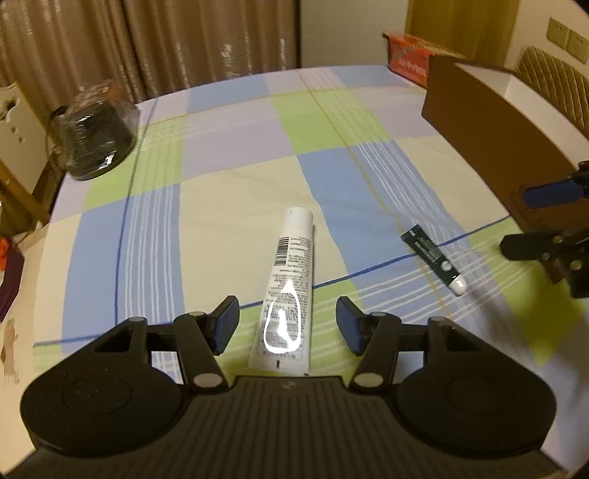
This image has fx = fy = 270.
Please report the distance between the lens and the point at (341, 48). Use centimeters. Around 83.4cm.
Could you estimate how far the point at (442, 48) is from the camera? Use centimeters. Around 40.9cm.
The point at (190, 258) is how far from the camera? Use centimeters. Around 24.8cm.
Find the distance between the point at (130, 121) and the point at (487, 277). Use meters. Around 0.533m.
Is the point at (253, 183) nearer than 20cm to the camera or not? No.
